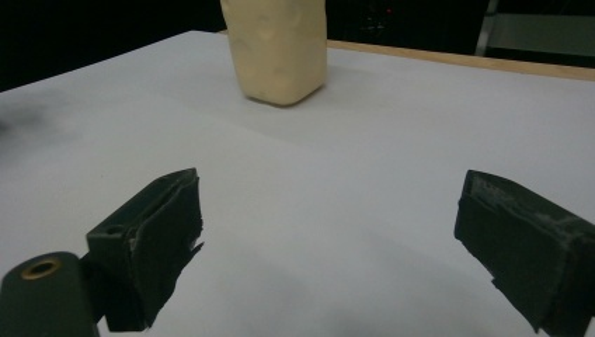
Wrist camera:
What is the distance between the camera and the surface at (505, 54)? ~56.9 inches
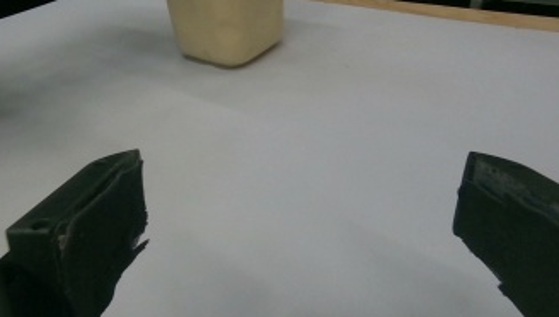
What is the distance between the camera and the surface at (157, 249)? ~7.0 inches
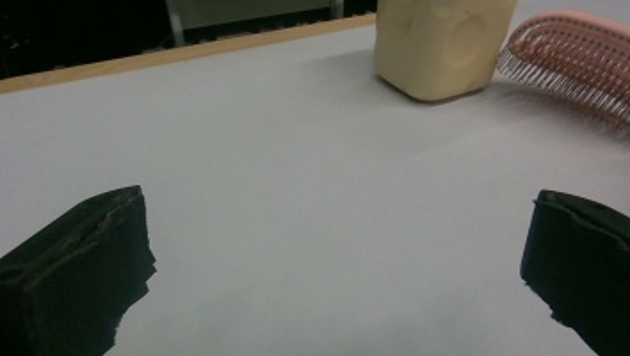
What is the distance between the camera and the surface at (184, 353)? ~6.1 inches
